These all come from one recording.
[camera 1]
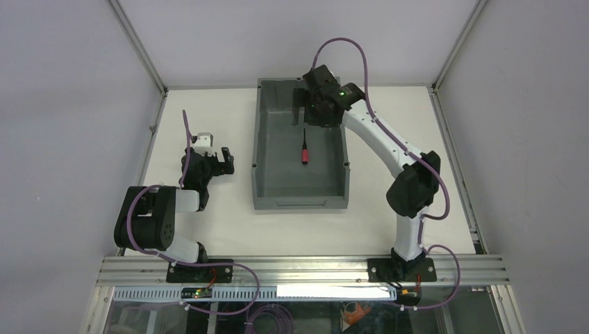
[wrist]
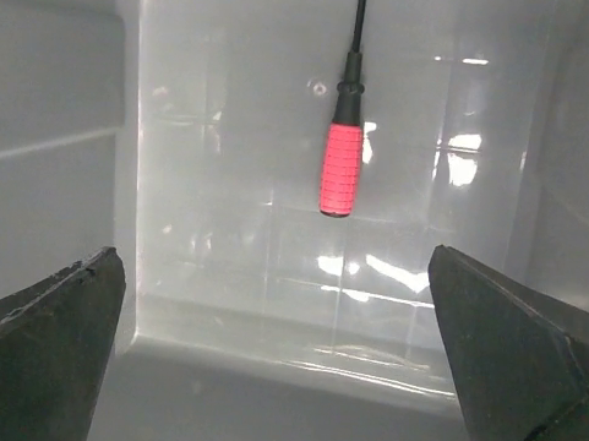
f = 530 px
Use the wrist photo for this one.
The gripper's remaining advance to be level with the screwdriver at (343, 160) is 13.4 cm.
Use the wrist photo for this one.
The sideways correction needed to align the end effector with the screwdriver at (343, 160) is 3.7 cm to the right.
